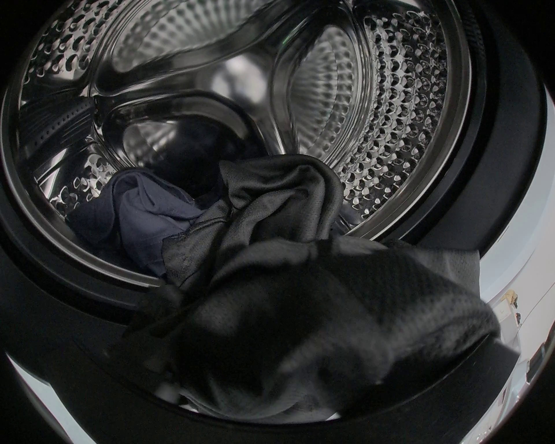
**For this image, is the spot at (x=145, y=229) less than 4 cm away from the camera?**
nope

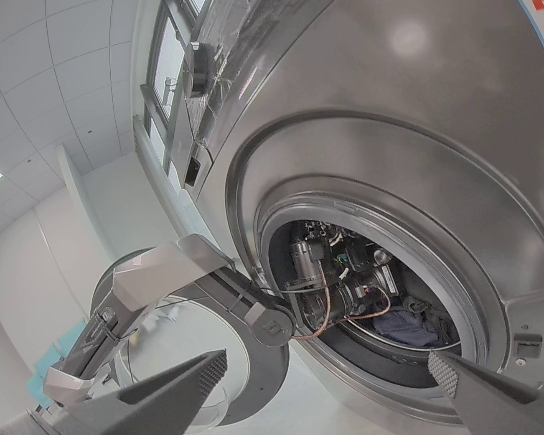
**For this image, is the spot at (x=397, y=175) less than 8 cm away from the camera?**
nope

